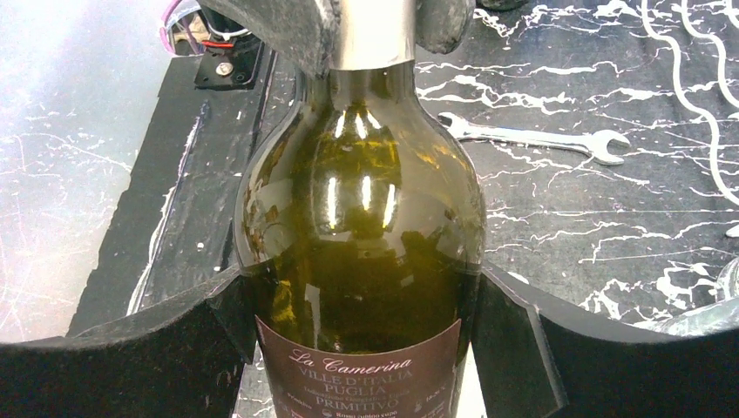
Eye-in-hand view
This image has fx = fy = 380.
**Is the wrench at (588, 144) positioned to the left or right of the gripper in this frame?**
right

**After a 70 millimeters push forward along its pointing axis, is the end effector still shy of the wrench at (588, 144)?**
yep

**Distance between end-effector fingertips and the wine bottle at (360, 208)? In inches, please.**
2.6

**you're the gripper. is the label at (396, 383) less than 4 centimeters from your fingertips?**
nope

